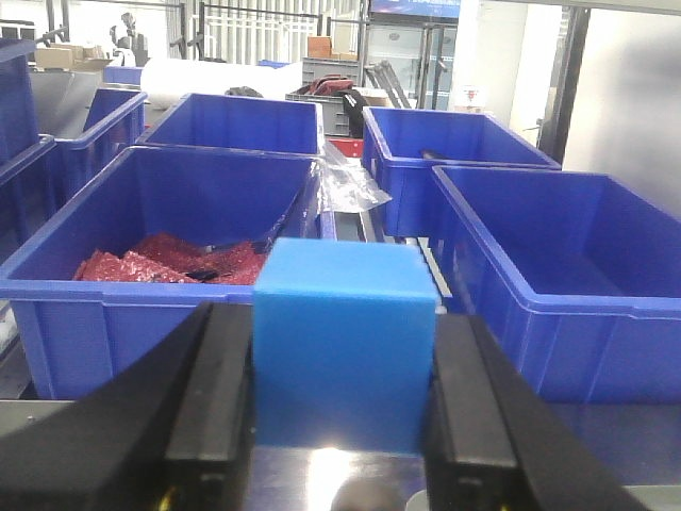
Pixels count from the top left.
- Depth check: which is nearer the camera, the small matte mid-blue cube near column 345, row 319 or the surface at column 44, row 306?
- the small matte mid-blue cube near column 345, row 319
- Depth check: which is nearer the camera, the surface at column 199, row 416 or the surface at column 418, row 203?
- the surface at column 199, row 416
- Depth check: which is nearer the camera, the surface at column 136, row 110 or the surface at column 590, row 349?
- the surface at column 590, row 349
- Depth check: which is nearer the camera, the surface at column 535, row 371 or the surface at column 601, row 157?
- the surface at column 535, row 371
